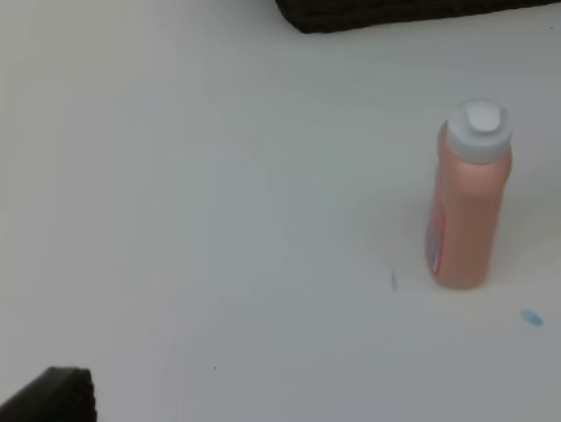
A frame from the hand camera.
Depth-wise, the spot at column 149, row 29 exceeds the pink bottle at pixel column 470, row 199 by 225 mm.
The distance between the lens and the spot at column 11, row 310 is 435 mm.
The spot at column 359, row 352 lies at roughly 399 mm from the camera.
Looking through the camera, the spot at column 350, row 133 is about 498 mm away.
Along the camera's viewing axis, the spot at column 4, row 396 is 402 mm out.
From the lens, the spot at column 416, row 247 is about 438 mm away.
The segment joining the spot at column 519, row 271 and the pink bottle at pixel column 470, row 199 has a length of 89 mm.
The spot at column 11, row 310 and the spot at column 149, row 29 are 238 mm apart.
